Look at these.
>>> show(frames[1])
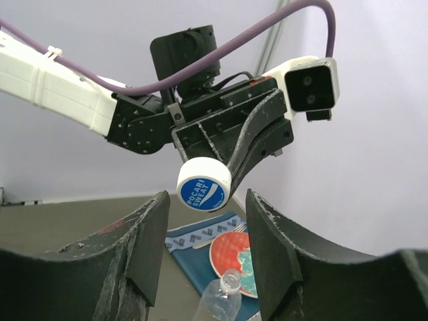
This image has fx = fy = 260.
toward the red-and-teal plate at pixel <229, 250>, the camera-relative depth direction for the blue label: farther
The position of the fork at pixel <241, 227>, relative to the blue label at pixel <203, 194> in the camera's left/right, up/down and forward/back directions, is 9.6 cm right, 19.0 cm down and 68.8 cm forward.
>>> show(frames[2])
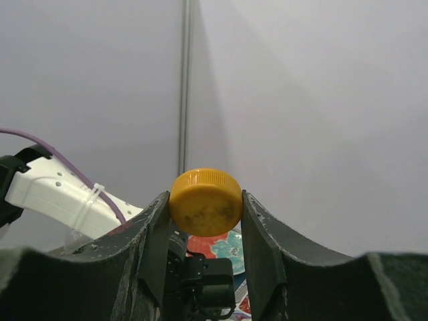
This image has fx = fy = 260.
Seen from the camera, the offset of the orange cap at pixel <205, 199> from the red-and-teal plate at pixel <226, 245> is 4.4 cm left, 24.6 cm up and 70.3 cm back.
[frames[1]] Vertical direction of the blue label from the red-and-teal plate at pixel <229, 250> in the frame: up
